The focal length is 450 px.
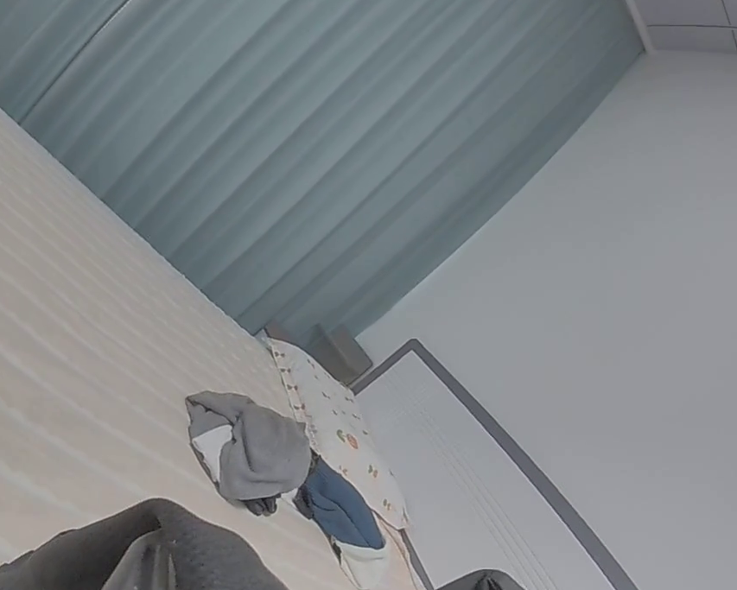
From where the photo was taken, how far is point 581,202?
1.93 metres

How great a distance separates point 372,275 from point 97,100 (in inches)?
53.15

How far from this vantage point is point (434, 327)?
194.5cm

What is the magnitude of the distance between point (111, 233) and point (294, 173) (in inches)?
33.68

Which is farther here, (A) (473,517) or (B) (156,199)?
(B) (156,199)

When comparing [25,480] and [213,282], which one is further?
[213,282]

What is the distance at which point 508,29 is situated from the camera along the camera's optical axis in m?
1.90

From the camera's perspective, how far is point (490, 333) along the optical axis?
175.9cm

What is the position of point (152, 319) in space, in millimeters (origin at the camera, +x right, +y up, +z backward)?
(-454, -51, -880)

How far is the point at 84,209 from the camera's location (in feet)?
3.24

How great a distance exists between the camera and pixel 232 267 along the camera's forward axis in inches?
69.73

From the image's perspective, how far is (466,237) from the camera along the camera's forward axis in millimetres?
2202

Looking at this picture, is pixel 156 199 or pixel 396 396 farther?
pixel 396 396

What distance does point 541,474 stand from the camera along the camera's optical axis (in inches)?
49.65

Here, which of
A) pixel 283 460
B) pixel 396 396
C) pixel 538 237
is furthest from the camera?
pixel 538 237

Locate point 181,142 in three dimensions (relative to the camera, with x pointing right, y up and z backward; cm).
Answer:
(-65.2, 57.3, -150.1)

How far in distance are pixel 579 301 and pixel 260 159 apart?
125.8 centimetres

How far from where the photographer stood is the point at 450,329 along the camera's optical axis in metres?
1.89

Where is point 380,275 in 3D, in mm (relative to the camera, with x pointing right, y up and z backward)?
(55, 86, -2088)

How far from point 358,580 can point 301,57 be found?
64.72 inches

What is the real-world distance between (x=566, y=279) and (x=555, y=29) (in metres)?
1.18

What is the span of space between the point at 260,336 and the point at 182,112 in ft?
3.29

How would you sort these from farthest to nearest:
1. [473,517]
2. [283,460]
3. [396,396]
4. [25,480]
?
1. [396,396]
2. [473,517]
3. [283,460]
4. [25,480]
